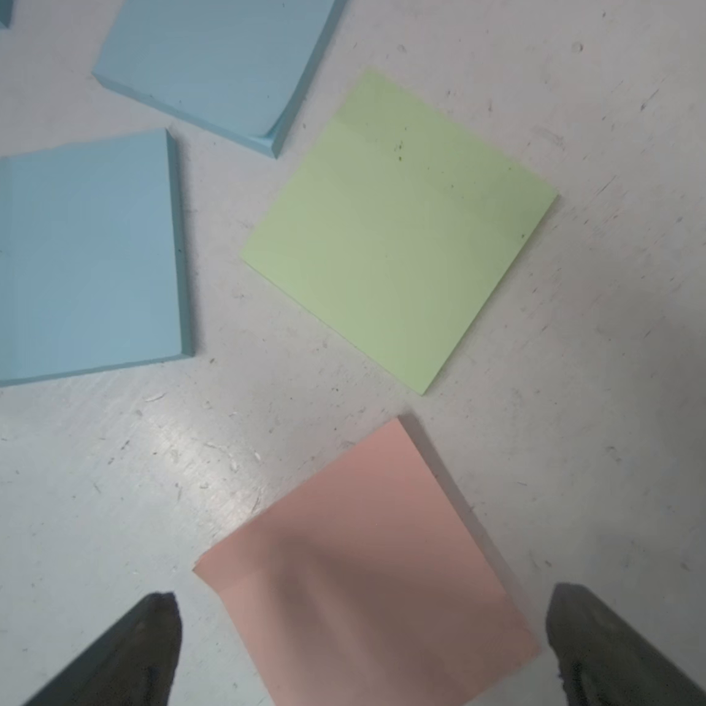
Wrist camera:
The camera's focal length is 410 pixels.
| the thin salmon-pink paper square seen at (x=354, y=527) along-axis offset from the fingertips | 3.5 cm |
